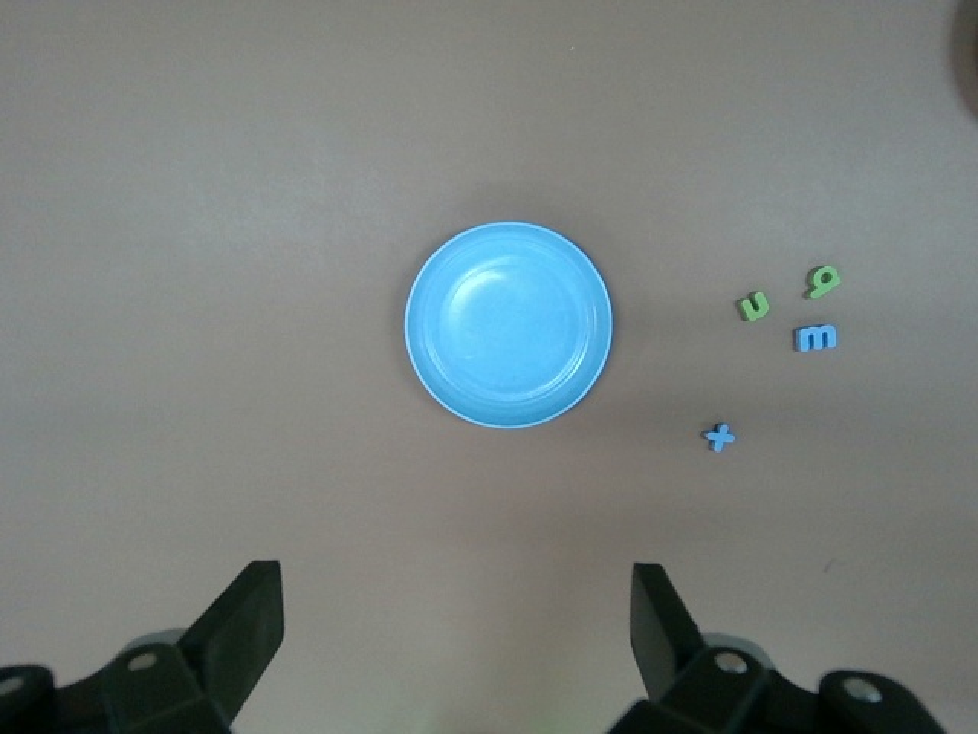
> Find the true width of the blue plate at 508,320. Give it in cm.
20 cm wide.
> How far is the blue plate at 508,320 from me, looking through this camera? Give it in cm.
The camera is 59 cm from the blue plate at 508,320.
